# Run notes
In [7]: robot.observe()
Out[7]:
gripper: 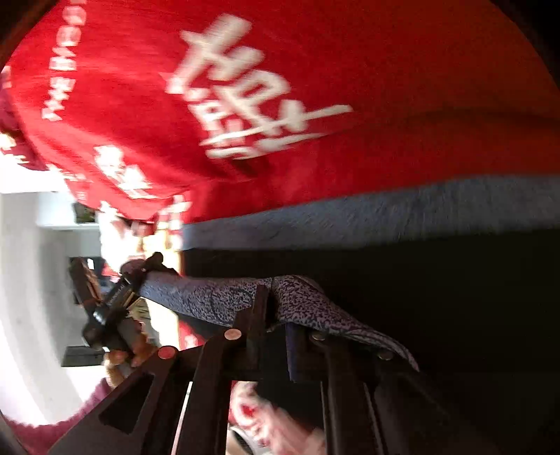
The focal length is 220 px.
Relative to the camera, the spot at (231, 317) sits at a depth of 154 mm.
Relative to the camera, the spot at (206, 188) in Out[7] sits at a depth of 359 mm.
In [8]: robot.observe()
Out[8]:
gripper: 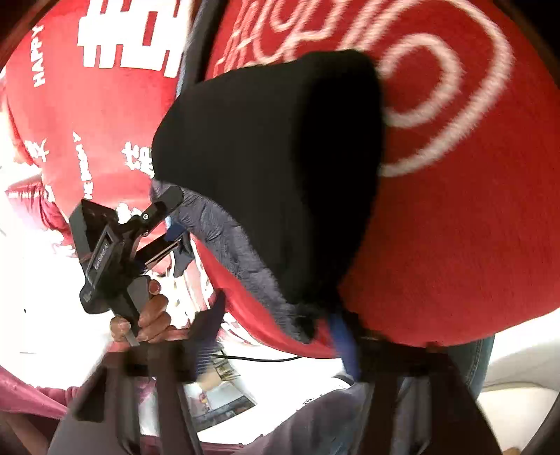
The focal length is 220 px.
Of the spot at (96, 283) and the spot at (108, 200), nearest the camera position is the spot at (96, 283).
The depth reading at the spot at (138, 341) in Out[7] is 226 mm.
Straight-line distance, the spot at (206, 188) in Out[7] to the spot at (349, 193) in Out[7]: 269 mm.
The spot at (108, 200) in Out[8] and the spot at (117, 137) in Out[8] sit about 280 mm from each other.
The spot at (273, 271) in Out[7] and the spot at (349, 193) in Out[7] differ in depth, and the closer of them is the spot at (349, 193) in Out[7].
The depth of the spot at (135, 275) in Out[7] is 241 mm.
